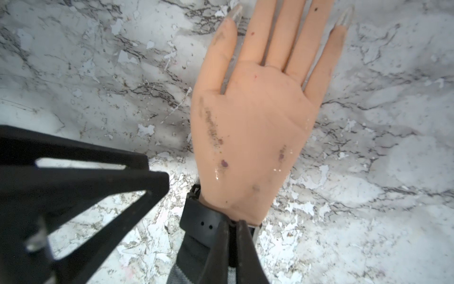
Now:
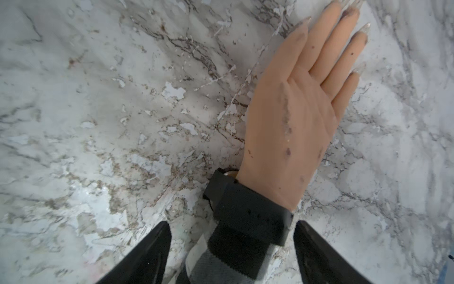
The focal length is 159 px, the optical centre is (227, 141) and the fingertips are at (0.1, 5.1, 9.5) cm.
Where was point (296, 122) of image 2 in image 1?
[227, 130]
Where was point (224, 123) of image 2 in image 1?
[193, 143]
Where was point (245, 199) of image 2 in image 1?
[196, 212]
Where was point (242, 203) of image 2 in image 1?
[195, 216]
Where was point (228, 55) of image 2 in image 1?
[181, 81]
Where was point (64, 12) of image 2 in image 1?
[69, 103]
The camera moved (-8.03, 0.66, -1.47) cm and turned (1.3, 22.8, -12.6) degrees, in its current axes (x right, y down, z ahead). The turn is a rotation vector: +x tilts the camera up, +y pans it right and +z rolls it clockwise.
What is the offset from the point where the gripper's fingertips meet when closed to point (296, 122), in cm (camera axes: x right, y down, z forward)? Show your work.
Match in image 1: (227, 130)
Lens distortion: small
With the camera's turn undone = (227, 130) rotated by (-1.3, -22.8, 12.6) degrees = (163, 126)
Disparity in x = 163 − 296 = -133 px
Pixels from centre = 163 − 227 = -64 px
Depth = (focal length × move right − pixels from centre × move ahead) / disparity = (159 × (-8.03) − (-64) × (-1.47)) / (-133) = (-1276.77 − 94.08) / (-133) = -1370.85 / (-133) = 10.3 cm
Right of the camera = (x − centre x) × depth / focal length = (296 − 227) × 10.3 / 159 = 4.5 cm
Down from the camera = (y − centre y) × depth / focal length = (122 − 141) × 10.3 / 159 = -1.2 cm
Offset = (right, down, depth) − fingertips = (4.5, -1.2, 10.3) − (0.1, 5.1, 9.5) = (4.4, -6.3, 0.8) cm
Between the fingers? no
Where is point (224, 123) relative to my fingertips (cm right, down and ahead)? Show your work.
Match in image 1: (193, 143)
Lens distortion: small
With the camera's turn undone = (193, 143) rotated by (-1.3, -22.8, 12.6) degrees = (117, 131)
Disparity in x = 117 − 224 = -107 px
Pixels from centre = 117 − 227 = -110 px
Depth = (focal length × move right − pixels from centre × move ahead) / disparity = (159 × (-8.03) − (-110) × (-1.47)) / (-107) = (-1276.77 − 161.7) / (-107) = -1438.47 / (-107) = 13.4 cm
Right of the camera = (x − centre x) × depth / focal length = (224 − 227) × 13.4 / 159 = -0.3 cm
Down from the camera = (y − centre y) × depth / focal length = (123 − 141) × 13.4 / 159 = -1.5 cm
Offset = (right, down, depth) − fingertips = (-0.3, -1.5, 13.4) − (0.1, 5.1, 9.5) = (-0.4, -6.6, 3.9) cm
Between the fingers? no
